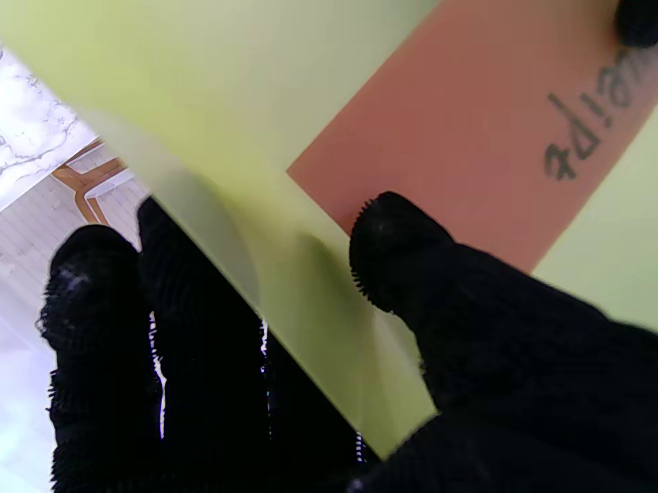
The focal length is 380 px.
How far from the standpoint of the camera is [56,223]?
49.5 cm

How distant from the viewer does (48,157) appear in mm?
353

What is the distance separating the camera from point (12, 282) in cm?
44.7

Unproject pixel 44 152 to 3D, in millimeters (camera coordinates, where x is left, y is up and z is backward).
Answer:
(274, 91, -342)

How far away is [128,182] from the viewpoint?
56.2 centimetres

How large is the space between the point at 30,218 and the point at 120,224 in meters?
0.111

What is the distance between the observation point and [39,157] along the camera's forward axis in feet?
1.122

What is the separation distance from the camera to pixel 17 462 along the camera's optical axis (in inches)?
16.37

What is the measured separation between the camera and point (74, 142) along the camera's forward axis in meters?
0.371

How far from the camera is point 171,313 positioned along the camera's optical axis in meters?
0.078

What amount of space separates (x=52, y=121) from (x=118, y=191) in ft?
0.838

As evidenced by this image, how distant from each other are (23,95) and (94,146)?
0.971 feet

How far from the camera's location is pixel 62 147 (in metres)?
0.359

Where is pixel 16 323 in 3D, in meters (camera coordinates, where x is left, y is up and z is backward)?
(0.394, -0.097, -0.441)

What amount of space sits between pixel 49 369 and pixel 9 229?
18.9cm

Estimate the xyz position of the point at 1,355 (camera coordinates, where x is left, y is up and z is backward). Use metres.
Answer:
(0.398, -0.132, -0.422)
